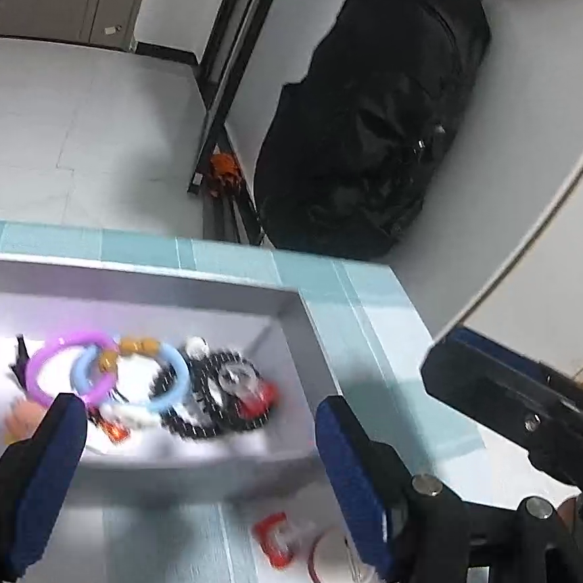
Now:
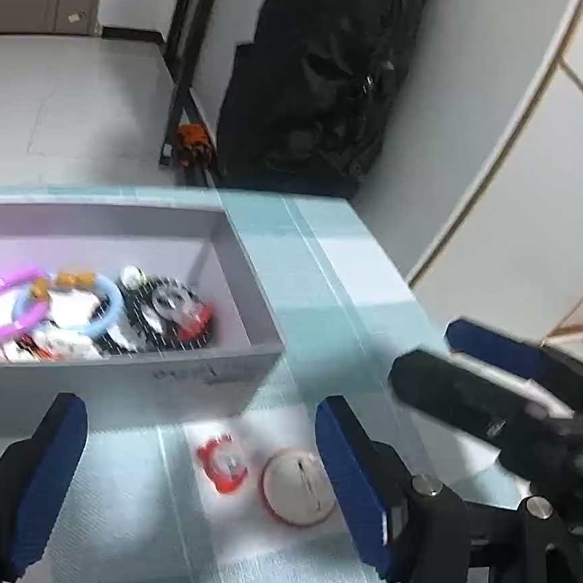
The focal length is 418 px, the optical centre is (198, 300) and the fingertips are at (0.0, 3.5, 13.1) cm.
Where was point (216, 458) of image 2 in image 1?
[271, 534]
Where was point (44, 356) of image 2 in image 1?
[110, 429]
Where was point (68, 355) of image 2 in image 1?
[136, 431]
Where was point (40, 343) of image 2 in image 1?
[107, 417]
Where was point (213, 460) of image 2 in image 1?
[268, 537]
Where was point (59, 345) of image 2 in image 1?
[127, 421]
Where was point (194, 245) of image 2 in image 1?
[261, 321]
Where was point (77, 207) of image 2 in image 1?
[146, 276]
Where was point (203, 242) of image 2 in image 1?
[270, 319]
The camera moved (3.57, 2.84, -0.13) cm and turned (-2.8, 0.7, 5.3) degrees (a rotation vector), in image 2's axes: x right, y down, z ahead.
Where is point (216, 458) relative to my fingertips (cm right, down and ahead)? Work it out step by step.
Match in image 1: (271, 534)
Lens distortion: too large to triangulate
Depth by eye ≈ 17.8 cm
Right of the camera ≈ 0.8 cm
Down from the camera ≈ 7.1 cm
From the fingertips = (right, down, depth) - fingertips = (0.8, 7.1, 17.8) - (0.0, 3.5, 13.1) = (0.8, 3.6, 4.7) cm
Would closing now pinch that exact spot? no
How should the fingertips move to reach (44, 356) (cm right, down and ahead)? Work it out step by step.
Match in image 1: (110, 429)
Lens distortion: small
With the camera's turn undone = (110, 429) rotated by (2.8, -0.7, -5.3) degrees = (117, 415)
Parallax in x = 117 - 44 = 73 px
Pixels from centre = 117 - 198 = -81 px
Depth = (focal length × move right - pixels from centre × move ahead) / parallax = (418 × 3.57 - (-81) × (-0.13)) / 73 = (1492.26 - 10.53) / 73 = 1481.73 / 73 = 20.3 cm
Right of the camera ≈ -7.9 cm
Down from the camera ≈ 2.8 cm
From the fingertips = (right, down, depth) - fingertips = (-7.9, 2.8, 20.3) - (0.0, 3.5, 13.1) = (-7.9, -0.7, 7.2) cm
Would closing now pinch that exact spot? no
